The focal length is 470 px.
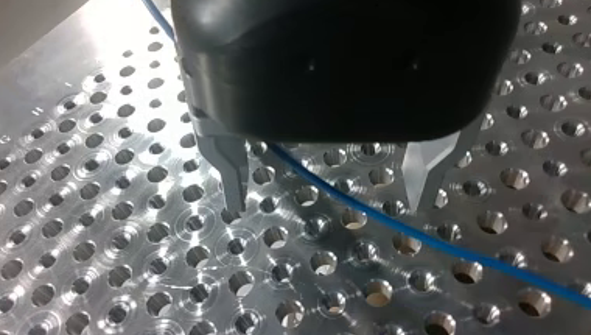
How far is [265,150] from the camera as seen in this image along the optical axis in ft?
0.628

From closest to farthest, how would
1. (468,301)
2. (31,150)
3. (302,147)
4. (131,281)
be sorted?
1. (468,301)
2. (131,281)
3. (302,147)
4. (31,150)

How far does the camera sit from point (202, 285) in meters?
0.160

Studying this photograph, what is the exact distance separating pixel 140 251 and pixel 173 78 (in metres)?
0.093

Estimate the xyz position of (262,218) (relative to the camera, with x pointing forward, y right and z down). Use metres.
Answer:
(0.172, -0.012, 0.019)

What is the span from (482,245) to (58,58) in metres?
0.229

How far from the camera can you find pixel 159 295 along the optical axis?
0.160m

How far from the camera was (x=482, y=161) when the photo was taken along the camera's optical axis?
0.564 ft

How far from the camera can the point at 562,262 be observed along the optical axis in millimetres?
145

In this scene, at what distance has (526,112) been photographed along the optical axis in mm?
182

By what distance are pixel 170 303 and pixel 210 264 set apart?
1.8 centimetres

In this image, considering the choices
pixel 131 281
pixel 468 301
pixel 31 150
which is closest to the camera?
pixel 468 301

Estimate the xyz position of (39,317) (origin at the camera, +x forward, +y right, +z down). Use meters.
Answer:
(0.163, -0.089, 0.052)

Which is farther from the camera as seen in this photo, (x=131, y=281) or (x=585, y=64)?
(x=585, y=64)

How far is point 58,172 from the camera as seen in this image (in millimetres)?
204

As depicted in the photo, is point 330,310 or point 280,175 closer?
point 330,310

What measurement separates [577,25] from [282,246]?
0.158 m

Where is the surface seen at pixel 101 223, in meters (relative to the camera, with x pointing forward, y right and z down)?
(0.183, -0.075, 0.022)

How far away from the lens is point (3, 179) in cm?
20.6

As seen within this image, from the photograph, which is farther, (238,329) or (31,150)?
(31,150)

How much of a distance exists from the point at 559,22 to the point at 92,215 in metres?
0.212

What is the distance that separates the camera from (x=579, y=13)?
0.690 ft

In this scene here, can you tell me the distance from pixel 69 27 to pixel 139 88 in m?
0.080
